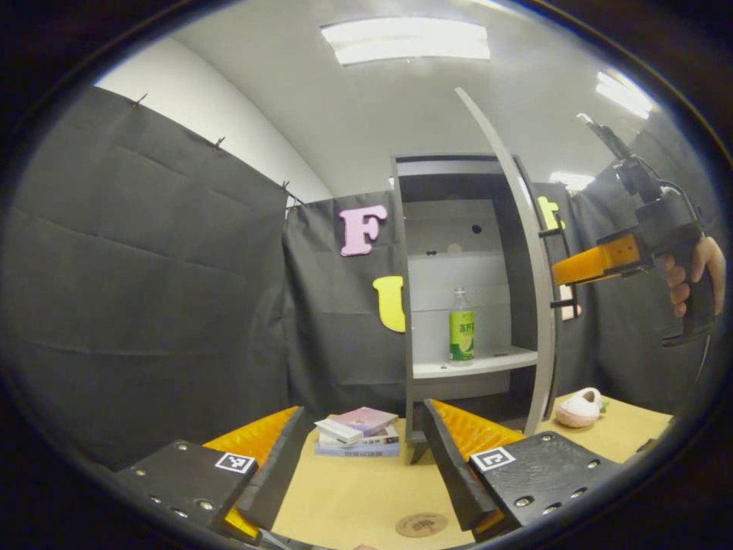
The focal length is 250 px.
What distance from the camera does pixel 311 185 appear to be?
273.5cm

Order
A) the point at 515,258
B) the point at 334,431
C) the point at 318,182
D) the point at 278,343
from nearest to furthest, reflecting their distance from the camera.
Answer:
the point at 334,431
the point at 515,258
the point at 278,343
the point at 318,182

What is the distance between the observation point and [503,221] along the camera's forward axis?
76.7 cm

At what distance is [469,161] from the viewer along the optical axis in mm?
640

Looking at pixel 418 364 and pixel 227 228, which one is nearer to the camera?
pixel 418 364

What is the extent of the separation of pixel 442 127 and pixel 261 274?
2416 mm

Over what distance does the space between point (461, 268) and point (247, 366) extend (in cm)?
101.1

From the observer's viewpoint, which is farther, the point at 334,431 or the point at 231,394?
the point at 231,394

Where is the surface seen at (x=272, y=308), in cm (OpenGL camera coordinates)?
(-48.2, -20.0, -118.1)

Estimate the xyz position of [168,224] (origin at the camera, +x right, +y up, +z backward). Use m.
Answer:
(-0.746, 0.222, -0.677)

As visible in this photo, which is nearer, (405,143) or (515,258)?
(515,258)

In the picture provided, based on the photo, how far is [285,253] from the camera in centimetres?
139.5

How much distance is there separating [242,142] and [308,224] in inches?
41.98

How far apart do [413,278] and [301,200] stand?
4.272ft

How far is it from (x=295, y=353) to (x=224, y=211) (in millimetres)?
888

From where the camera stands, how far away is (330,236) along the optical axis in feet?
4.640

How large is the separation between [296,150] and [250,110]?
96.0cm

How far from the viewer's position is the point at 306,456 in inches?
21.01

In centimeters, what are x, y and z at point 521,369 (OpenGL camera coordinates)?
(50.6, -34.2, -61.5)

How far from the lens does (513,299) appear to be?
2.432 ft

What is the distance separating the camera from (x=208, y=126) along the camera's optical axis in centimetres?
111.3

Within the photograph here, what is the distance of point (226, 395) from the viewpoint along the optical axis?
0.765 m

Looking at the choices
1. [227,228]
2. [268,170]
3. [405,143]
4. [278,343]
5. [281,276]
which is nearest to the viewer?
[227,228]
